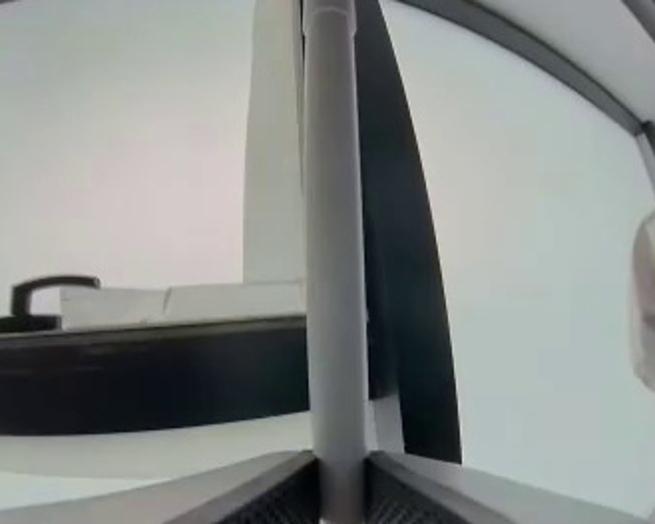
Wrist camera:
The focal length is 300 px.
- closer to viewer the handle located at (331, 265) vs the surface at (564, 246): the handle located at (331, 265)
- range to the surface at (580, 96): 90.5 centimeters
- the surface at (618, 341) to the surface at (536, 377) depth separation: 11.4 centimeters
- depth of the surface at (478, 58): 69.7 centimeters
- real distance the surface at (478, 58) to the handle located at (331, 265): 90.6 centimeters
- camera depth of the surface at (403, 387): 27.7 centimeters
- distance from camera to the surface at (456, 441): 27.3 centimeters
